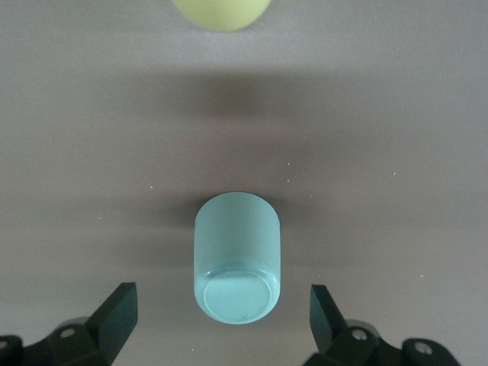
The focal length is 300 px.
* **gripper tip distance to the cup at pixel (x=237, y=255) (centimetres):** 2.8
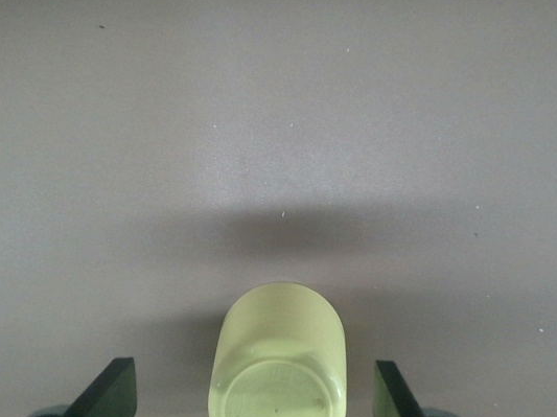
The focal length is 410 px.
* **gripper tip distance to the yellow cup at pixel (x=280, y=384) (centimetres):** 1.0
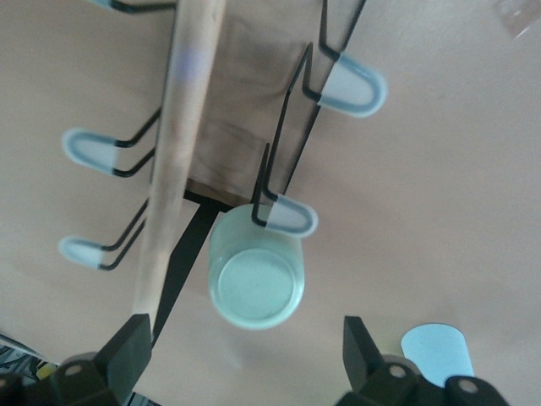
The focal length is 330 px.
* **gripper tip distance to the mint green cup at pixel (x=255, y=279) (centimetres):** 4.0
